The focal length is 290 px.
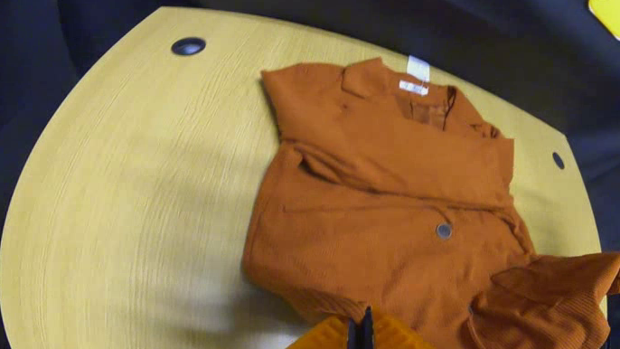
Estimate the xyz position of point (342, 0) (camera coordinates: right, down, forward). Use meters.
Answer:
(0.032, -0.277, 0.334)

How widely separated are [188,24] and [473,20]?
0.442 meters

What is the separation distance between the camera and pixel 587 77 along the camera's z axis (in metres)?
0.335

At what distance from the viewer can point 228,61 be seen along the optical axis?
380mm

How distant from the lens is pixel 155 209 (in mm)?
274

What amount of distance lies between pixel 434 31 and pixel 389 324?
1.439 ft

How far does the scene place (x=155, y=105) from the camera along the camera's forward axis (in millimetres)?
329

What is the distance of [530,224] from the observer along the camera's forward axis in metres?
0.396

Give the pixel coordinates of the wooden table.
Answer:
(129,226)

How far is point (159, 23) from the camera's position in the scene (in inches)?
14.90

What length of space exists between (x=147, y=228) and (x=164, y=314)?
0.324 feet

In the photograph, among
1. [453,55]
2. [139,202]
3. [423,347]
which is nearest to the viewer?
[423,347]

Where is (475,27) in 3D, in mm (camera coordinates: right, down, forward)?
(232, -261, 328)

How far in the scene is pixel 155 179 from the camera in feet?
0.946

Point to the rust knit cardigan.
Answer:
(392, 200)

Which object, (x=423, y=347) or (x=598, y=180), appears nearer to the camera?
(x=423, y=347)

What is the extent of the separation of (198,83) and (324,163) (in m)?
0.215

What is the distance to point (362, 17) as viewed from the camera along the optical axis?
14.28 inches

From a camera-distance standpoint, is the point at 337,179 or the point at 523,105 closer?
the point at 337,179
